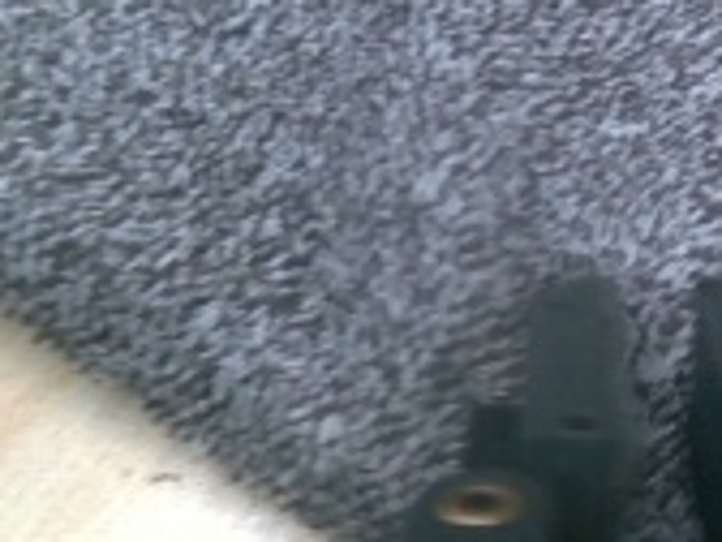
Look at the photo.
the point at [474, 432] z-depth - 8.2 centimeters.
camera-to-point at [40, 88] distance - 11.2 centimeters.
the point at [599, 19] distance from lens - 11.7 centimeters.
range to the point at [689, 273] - 9.6 centimeters.
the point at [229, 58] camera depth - 11.3 centimeters.
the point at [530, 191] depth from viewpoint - 10.3 centimeters.
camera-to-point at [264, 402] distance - 9.5 centimeters.
